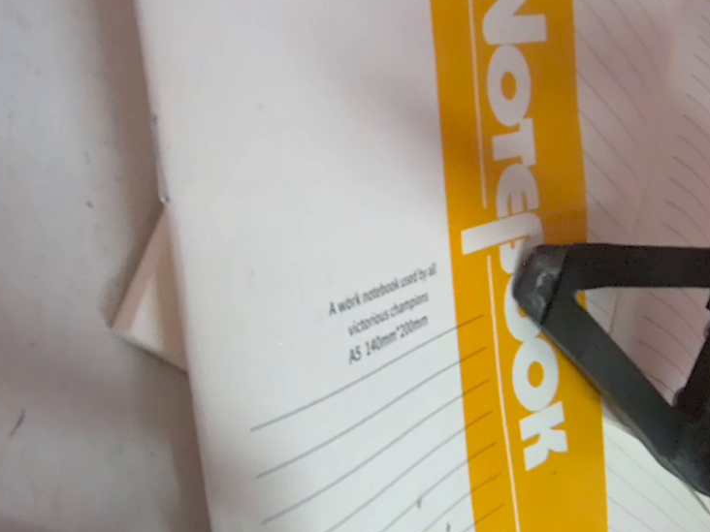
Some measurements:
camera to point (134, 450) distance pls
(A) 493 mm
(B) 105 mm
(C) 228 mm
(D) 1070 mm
B
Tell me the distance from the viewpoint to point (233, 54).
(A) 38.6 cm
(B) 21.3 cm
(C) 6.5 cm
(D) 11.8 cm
D
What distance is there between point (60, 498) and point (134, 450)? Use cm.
1.4 cm
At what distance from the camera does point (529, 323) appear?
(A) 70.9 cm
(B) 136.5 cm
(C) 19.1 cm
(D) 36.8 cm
C
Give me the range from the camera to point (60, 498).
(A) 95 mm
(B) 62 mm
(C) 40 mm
A
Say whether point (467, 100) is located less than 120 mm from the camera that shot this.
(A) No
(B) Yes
A
